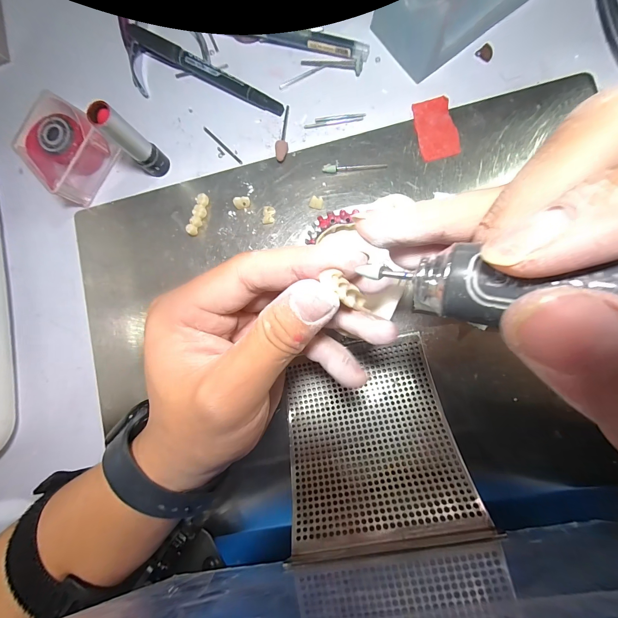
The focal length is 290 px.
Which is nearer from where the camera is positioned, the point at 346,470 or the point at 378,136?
the point at 346,470

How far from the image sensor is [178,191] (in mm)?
229

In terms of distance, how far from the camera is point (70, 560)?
0.149m

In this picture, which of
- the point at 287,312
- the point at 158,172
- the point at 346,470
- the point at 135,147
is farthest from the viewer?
the point at 158,172

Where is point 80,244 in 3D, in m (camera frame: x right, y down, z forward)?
(-0.191, -0.054, 0.240)

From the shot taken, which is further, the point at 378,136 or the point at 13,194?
the point at 13,194

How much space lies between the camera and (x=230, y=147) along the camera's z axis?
22.6cm

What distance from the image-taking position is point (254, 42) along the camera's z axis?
0.750 ft

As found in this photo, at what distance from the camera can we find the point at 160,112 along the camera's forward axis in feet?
0.772

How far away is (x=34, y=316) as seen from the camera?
0.243 meters

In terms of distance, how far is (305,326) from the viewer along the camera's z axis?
0.114 metres

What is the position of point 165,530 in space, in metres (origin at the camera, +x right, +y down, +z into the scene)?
(-0.085, 0.130, 0.170)

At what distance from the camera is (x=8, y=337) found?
0.772ft

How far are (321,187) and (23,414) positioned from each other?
30.6 cm

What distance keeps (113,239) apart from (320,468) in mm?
238

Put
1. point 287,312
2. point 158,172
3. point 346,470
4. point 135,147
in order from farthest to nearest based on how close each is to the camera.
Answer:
point 158,172 → point 135,147 → point 346,470 → point 287,312

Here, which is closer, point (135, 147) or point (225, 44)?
point (135, 147)

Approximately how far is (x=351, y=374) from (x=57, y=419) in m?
0.262

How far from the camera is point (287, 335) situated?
0.114m

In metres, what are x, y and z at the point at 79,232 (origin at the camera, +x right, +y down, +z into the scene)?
(-0.192, -0.064, 0.241)

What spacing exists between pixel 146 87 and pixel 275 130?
0.387 ft

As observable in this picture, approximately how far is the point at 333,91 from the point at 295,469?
0.269 meters

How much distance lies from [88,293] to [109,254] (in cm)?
3.6
